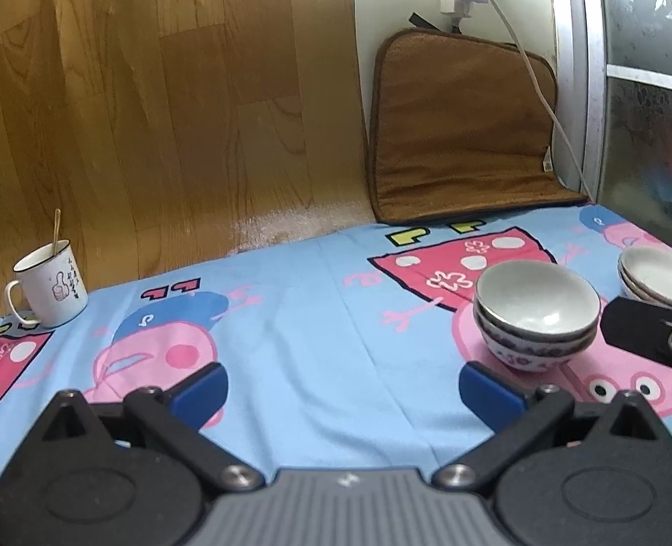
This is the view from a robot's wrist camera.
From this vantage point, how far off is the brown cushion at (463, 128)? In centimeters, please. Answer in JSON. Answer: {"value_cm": 52.9}
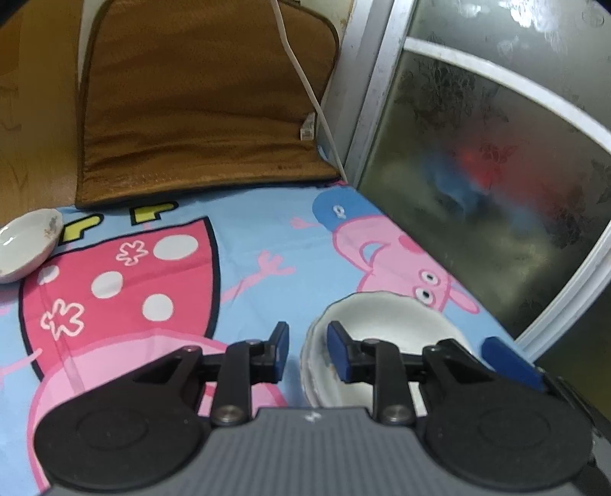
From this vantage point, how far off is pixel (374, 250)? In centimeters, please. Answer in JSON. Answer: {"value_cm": 28.4}
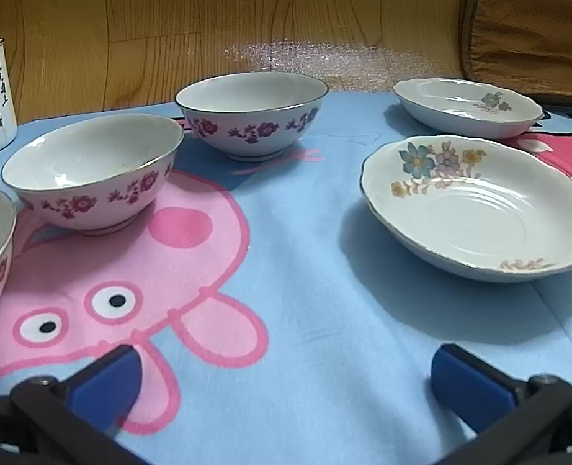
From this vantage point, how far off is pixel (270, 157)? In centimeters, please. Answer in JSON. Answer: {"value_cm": 27.6}
